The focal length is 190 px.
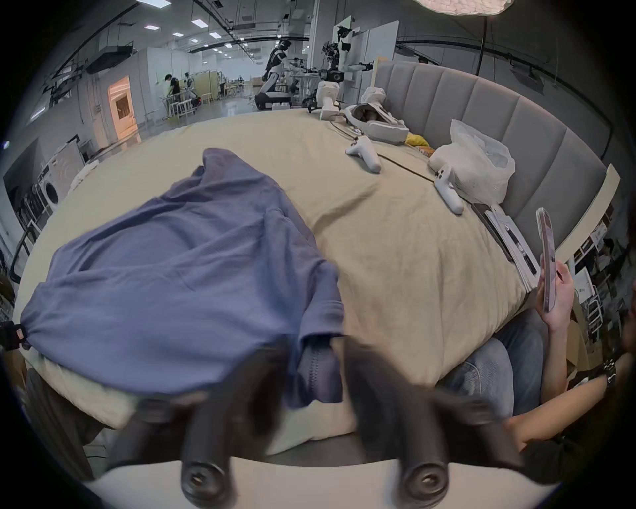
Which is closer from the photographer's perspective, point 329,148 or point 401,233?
point 401,233

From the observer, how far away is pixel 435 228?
0.275 metres

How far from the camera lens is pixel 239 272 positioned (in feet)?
0.563

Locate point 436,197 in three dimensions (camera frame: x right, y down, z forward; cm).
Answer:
(25.4, -12.1, 34.1)

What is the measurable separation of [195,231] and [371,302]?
8.42 inches

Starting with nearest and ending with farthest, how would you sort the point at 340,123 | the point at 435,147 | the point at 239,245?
1. the point at 239,245
2. the point at 435,147
3. the point at 340,123

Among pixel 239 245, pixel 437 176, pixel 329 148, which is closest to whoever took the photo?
pixel 239 245

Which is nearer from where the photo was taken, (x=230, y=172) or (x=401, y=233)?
(x=401, y=233)

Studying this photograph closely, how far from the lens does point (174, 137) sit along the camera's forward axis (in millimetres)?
541

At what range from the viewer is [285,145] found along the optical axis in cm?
42.6

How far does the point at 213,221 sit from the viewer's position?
0.667ft

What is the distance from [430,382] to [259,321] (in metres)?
0.173

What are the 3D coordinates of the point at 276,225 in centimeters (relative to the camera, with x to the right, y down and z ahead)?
(-4.1, -2.9, 18.4)

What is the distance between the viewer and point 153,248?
6.78 inches

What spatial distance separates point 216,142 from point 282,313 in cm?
56.1

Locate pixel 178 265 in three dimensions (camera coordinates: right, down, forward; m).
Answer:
(-0.146, 0.011, 0.161)

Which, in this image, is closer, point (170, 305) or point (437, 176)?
point (170, 305)

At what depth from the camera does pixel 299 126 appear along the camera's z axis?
0.555 metres

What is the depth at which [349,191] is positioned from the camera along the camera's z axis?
310 millimetres

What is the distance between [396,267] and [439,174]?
1.020 feet

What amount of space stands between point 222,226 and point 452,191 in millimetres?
438

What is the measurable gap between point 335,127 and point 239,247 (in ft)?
1.991

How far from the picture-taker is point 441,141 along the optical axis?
506mm
